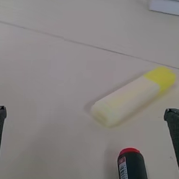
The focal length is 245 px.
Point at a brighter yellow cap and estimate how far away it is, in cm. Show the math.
Pixel: (161, 77)
Edges: (153, 69), (171, 85)
Apparent size = sqrt((171 - 153)^2 + (85 - 69)^2) = 24 px
Actual size: about 2.5 cm
Depth = focal length * actual size / apparent size = 245 * 2.5 / 24 = 25.5 cm
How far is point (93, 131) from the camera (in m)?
0.190
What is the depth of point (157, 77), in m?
0.247
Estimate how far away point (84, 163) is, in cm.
16.5
